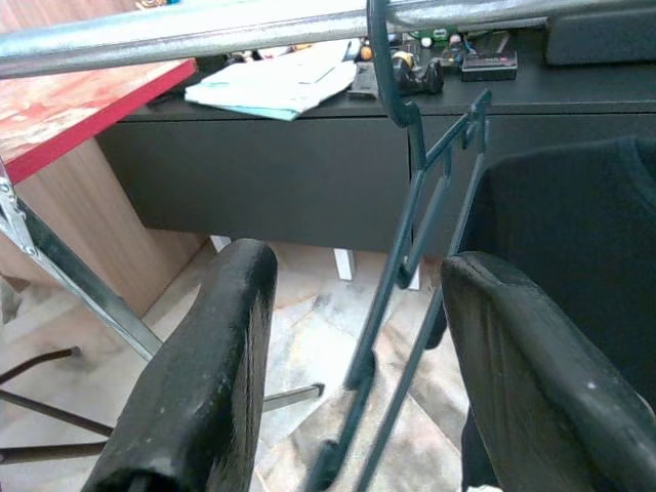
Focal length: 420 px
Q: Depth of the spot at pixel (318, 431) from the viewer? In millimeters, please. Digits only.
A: 899
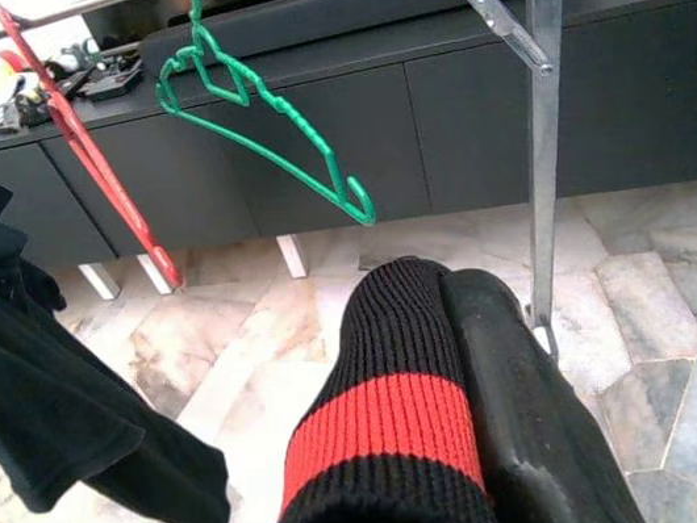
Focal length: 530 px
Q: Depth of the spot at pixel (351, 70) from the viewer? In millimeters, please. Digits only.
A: 905
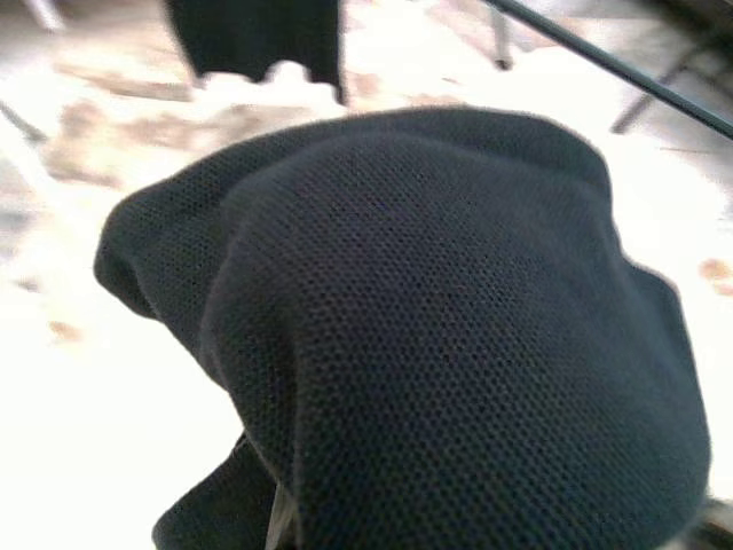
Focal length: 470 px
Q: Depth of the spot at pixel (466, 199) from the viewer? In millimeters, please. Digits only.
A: 66
